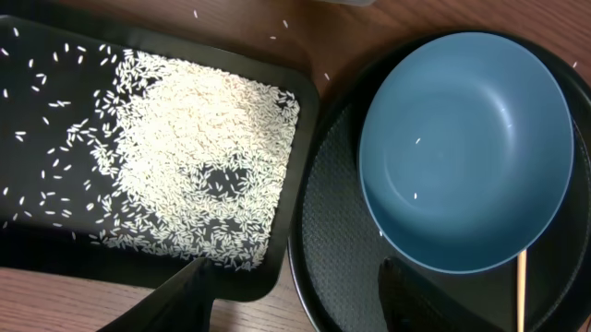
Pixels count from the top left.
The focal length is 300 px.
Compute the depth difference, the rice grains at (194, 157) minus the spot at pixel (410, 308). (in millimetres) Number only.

186

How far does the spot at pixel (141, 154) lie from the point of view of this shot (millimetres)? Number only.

252

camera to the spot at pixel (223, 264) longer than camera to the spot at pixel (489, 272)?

No

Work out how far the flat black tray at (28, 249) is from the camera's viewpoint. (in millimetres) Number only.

233

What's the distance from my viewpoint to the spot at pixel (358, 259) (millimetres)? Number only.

291

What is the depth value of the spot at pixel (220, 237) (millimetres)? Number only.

268

